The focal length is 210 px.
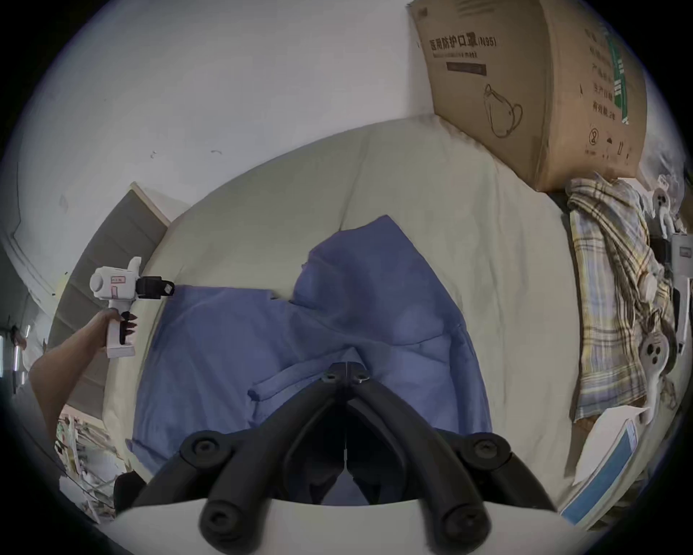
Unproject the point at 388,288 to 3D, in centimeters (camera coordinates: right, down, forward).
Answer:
(4.8, 1.2, 23.1)

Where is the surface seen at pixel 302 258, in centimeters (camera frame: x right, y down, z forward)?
(-6.9, -3.0, 31.4)

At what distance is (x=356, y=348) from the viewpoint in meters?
0.200

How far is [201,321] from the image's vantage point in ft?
1.014

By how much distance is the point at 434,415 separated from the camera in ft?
0.492

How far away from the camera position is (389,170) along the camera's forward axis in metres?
0.390

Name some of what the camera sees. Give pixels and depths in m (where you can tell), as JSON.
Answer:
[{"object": "blue short-sleeved shirt", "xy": [299, 337], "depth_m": 0.228}, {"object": "cardboard box", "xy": [524, 81]}, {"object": "plaid cloth", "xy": [619, 282]}]

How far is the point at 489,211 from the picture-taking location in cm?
25.5

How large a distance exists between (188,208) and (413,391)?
1.297 m

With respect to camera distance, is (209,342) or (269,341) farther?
(209,342)

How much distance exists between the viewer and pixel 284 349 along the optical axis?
0.227 metres

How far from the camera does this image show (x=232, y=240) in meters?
0.434

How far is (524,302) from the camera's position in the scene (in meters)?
0.173

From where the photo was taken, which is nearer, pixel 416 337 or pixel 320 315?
pixel 416 337

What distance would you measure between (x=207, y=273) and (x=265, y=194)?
27.1 cm

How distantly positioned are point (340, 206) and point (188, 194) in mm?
1003

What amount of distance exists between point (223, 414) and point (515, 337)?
0.362 meters

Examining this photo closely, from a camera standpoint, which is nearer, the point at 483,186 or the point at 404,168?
the point at 483,186
